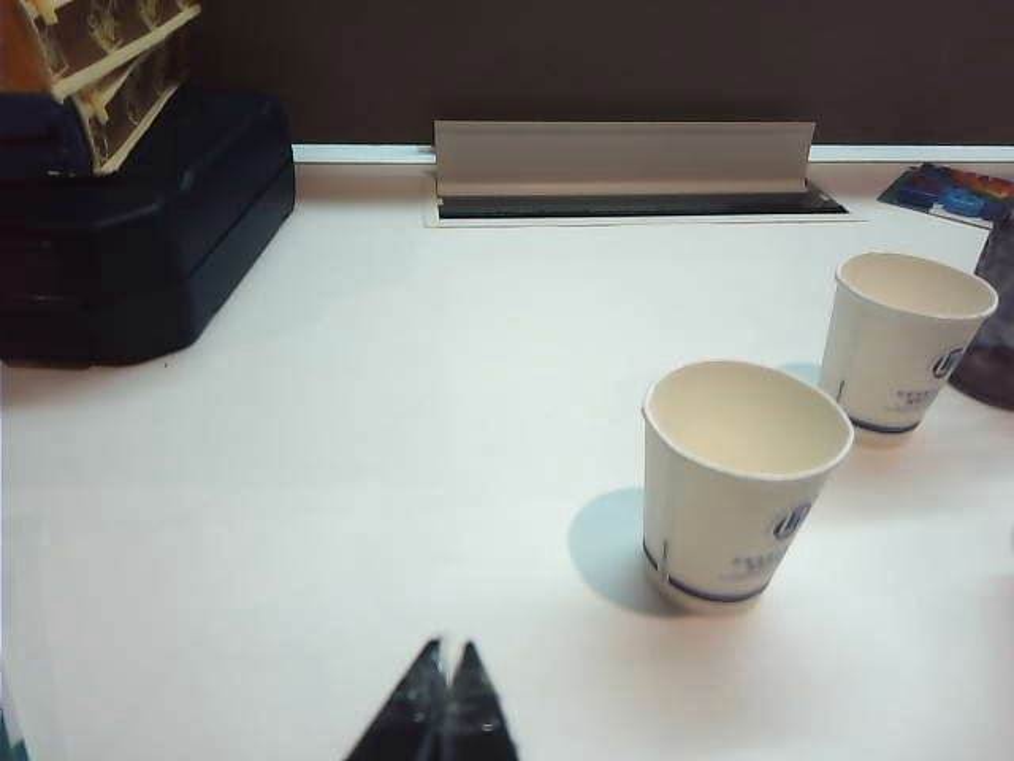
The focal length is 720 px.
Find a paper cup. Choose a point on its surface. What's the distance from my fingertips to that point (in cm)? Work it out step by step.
Where the fingertips would meet: pixel (450, 670), depth ≈ 9.5 cm
Paper cup: pixel (745, 443), depth ≈ 30.7 cm
Ahead = object depth − fingertip depth = 30.7 − 9.5 = 21.2 cm
Right of the fingertips ≈ 10.5 cm
Down from the fingertips ≈ -1.2 cm
Straight-line distance = √(ahead² + right² + down²) = √(21.2² + 10.5² + (-1.2)²) = 23.7 cm
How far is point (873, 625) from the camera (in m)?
0.296
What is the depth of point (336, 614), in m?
0.290
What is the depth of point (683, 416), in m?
0.298
